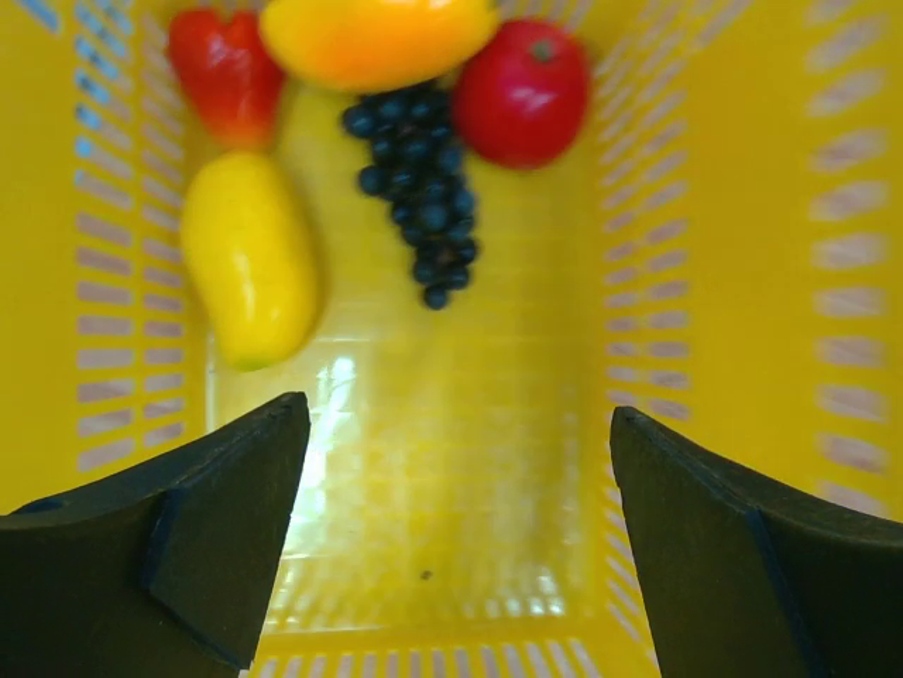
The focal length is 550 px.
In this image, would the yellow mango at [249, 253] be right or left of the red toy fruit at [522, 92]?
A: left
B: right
A: left

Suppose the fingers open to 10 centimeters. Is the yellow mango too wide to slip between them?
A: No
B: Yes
A: No

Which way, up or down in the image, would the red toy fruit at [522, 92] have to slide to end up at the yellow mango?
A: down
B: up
A: down

